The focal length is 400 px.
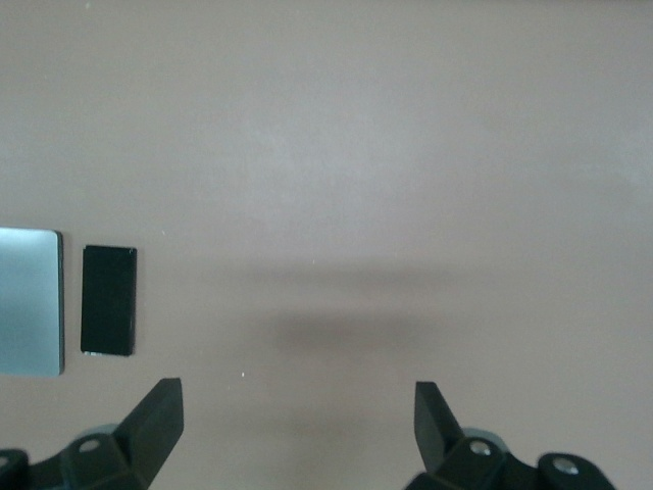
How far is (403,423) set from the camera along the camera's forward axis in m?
0.584

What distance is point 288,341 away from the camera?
0.571 meters

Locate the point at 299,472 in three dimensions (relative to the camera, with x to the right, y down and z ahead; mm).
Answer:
(-45, 339, 590)

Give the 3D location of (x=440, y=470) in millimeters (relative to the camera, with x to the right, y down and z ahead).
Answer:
(28, 57, 99)

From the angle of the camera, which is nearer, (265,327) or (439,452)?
(439,452)

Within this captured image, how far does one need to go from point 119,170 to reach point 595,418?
778mm

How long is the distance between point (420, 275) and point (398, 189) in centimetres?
12.5

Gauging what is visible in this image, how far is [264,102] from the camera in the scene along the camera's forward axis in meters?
0.535

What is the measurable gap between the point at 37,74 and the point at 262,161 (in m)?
0.325

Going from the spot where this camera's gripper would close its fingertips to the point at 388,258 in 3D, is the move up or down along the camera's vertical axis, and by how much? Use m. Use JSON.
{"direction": "up", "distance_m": 0.043}

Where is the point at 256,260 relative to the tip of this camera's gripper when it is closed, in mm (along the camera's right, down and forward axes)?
(-91, -40, 394)

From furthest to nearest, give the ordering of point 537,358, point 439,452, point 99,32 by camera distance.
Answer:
point 537,358, point 99,32, point 439,452

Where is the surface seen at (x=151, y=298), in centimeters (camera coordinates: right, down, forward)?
(-25.4, 7.5, 56.3)

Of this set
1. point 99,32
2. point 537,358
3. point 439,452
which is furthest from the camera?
point 537,358

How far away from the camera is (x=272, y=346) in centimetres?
57.1

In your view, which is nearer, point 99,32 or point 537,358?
point 99,32

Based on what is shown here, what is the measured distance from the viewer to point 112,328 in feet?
1.839

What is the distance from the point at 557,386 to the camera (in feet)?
1.903

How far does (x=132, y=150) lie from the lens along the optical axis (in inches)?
21.27

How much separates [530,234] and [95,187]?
0.614m

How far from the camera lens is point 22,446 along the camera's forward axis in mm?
582

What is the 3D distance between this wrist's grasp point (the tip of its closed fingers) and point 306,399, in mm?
448

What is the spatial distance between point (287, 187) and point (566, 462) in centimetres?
48.6

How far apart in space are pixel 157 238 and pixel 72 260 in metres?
0.127

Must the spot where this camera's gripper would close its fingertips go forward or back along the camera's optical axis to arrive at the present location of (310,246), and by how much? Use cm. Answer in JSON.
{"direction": "forward", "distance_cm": 39.3}

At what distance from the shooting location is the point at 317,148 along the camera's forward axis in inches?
21.33
